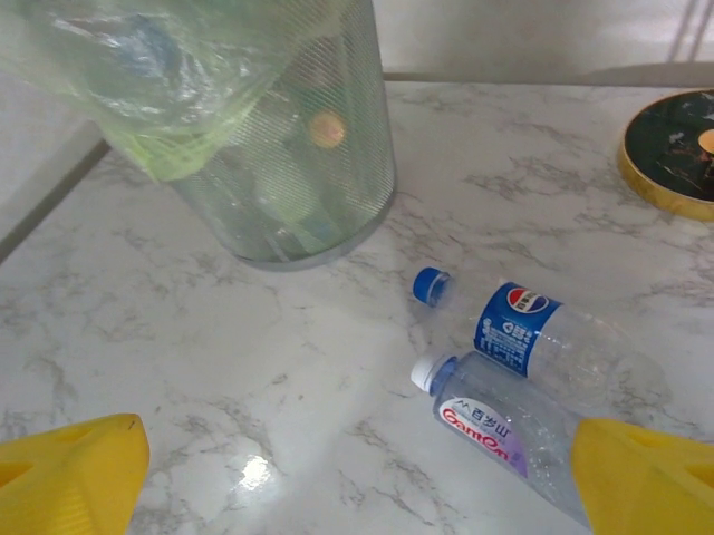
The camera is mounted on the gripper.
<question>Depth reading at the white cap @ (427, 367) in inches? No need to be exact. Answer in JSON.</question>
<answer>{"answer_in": 12}</answer>
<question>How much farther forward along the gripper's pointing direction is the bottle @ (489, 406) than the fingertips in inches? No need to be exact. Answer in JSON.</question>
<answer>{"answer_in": 6}</answer>
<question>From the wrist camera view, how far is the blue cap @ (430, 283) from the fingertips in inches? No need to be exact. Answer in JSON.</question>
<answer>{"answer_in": 11}</answer>
